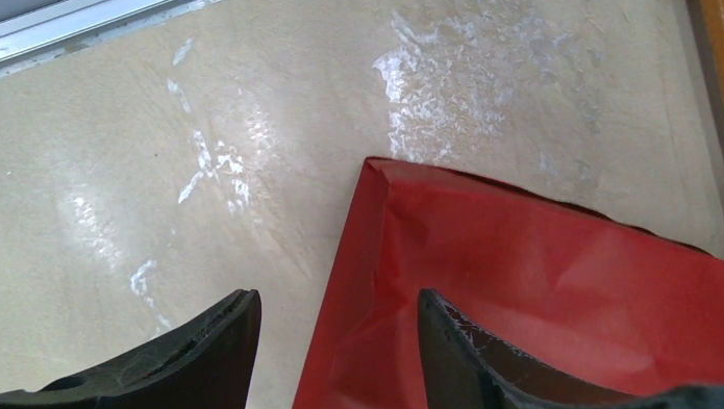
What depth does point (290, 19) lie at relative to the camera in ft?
0.717

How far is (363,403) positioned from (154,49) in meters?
0.183

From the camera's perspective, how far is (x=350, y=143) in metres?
0.226

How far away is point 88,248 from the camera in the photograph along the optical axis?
0.212m

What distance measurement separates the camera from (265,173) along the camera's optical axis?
22.1cm

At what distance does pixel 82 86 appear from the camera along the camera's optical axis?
20.8 centimetres

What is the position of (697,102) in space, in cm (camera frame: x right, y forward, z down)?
(18.7, 25.1, -5.7)

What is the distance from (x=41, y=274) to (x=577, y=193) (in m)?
0.275

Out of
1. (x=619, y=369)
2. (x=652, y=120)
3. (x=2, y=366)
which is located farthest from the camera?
(x=652, y=120)

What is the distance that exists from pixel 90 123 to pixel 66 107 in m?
0.012

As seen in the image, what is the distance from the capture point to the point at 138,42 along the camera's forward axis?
21.0 cm

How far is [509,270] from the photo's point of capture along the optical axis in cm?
16.5

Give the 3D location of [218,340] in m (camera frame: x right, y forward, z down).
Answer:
(-0.033, 0.100, 0.031)

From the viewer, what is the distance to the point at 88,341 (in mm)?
214

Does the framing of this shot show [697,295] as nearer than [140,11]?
Yes

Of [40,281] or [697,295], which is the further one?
[40,281]

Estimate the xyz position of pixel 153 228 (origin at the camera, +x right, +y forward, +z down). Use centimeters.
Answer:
(-10.1, 21.5, 1.2)

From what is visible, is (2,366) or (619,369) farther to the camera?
(2,366)

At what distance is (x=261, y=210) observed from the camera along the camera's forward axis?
222 mm

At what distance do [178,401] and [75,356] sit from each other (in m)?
0.177

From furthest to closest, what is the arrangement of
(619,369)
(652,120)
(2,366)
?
1. (652,120)
2. (2,366)
3. (619,369)

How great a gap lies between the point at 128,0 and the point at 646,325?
275 millimetres

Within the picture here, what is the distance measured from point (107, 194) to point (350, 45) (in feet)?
0.449
